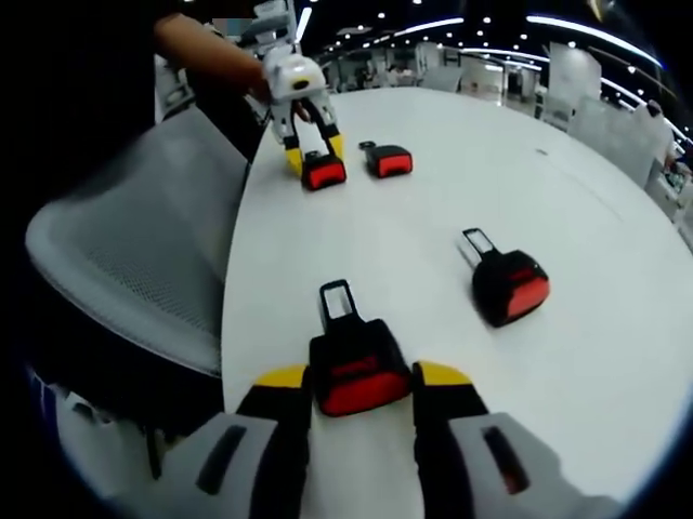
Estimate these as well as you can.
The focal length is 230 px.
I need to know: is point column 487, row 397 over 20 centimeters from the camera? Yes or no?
no
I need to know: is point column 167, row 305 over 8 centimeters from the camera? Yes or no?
yes
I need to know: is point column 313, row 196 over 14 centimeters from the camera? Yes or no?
yes
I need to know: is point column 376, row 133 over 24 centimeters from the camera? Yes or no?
yes
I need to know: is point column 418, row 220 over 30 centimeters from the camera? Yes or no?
no
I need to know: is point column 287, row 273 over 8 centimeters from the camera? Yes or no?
yes
